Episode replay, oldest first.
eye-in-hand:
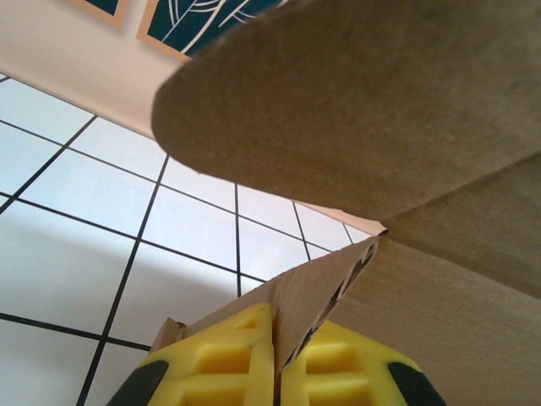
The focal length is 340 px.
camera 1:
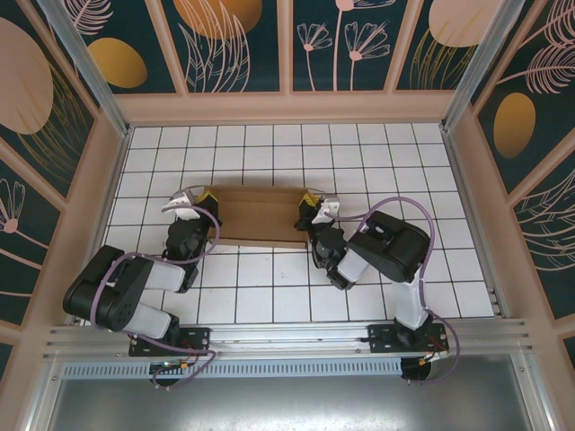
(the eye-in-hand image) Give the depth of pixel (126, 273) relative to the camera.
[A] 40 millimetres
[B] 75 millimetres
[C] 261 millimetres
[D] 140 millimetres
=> [C]
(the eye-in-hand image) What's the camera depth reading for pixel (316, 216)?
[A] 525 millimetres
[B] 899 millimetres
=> [A]
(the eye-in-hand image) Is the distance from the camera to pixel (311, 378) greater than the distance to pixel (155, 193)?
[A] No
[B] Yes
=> [A]
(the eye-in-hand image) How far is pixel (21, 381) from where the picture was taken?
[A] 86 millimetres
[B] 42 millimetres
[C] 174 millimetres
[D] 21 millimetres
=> [C]
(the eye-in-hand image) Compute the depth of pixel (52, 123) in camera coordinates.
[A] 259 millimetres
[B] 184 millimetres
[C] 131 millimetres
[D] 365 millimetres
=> [D]
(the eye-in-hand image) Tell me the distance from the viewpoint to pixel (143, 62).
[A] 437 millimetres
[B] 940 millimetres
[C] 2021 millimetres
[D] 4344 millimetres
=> [A]
